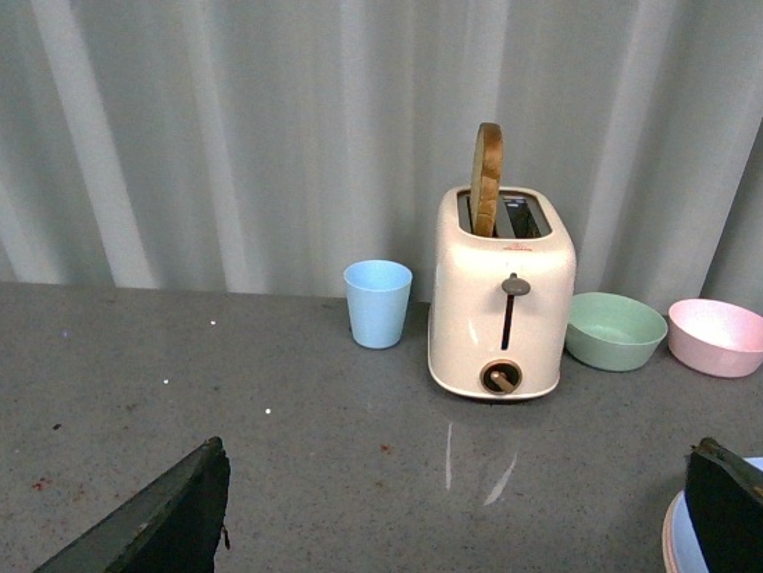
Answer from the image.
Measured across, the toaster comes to 12.6cm.
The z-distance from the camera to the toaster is 47.5cm.
